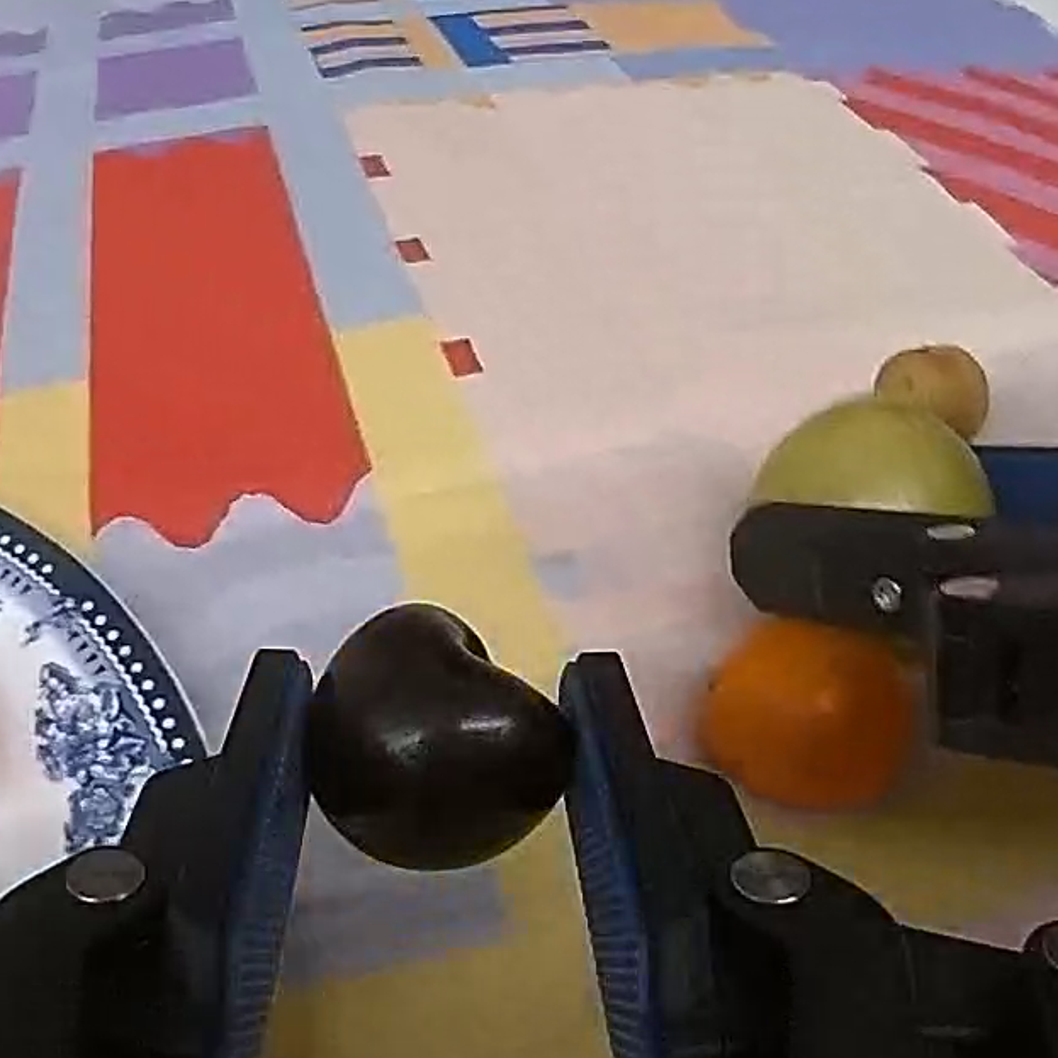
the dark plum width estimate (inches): 1.1
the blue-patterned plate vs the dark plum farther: blue-patterned plate
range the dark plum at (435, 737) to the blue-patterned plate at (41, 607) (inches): 4.1
